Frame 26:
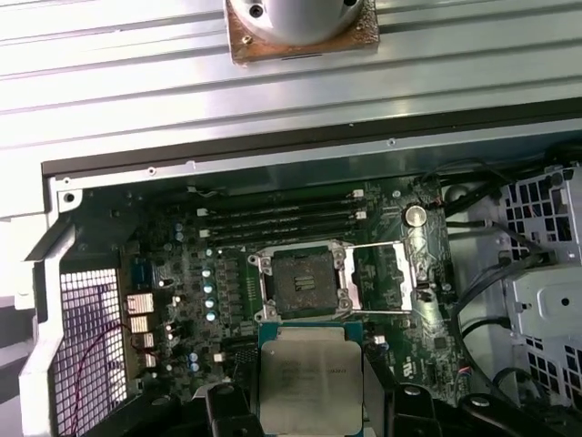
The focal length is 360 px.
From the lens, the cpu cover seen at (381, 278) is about 346 mm away.
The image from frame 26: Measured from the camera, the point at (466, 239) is 361 mm away.
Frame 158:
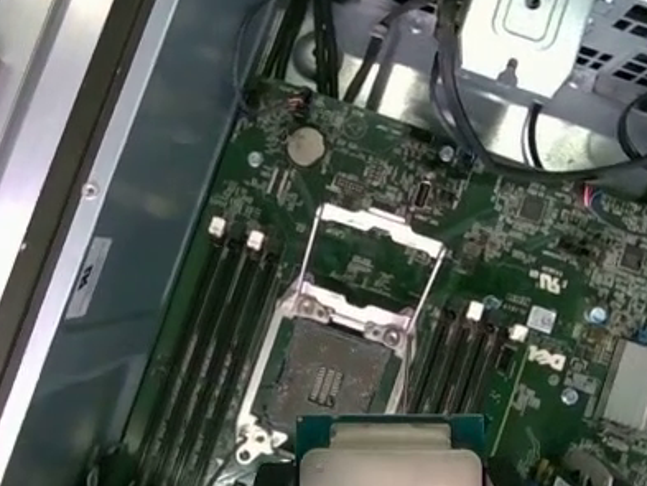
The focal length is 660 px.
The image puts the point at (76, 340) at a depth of 242 mm.
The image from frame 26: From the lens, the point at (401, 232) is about 349 mm away.
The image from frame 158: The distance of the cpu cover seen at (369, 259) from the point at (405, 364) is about 57 mm.
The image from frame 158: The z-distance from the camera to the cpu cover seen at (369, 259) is 341 mm.
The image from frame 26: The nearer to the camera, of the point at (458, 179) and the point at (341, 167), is the point at (341, 167).
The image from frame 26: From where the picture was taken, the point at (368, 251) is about 348 mm away.
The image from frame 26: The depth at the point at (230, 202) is 352 mm.
